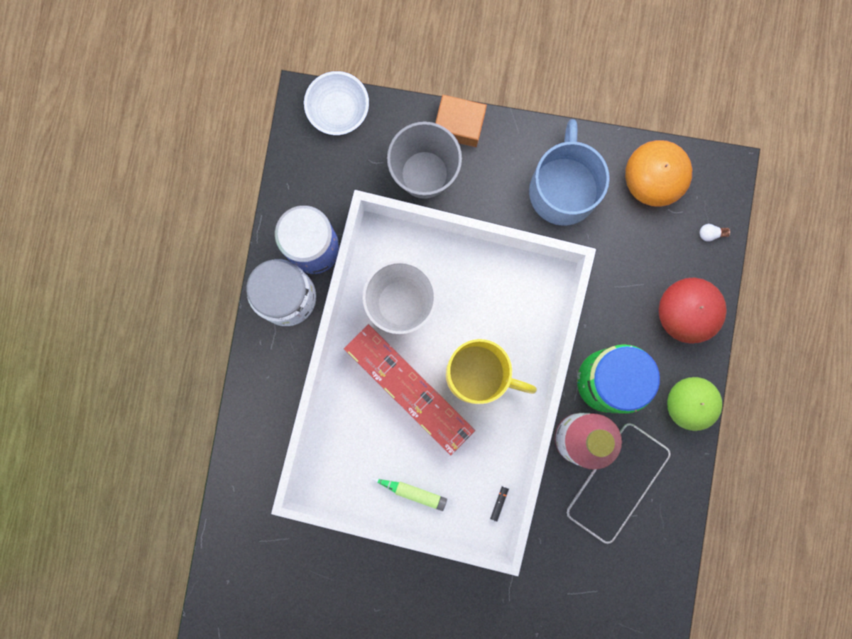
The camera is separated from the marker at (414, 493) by 4 feet.
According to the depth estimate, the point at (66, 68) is 7 feet from the camera.
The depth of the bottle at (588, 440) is 4 feet.
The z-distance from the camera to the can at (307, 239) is 4 feet.
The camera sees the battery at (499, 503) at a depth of 4 feet.
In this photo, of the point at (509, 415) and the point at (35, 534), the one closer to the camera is the point at (509, 415).
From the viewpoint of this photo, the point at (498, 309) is 4 feet away.
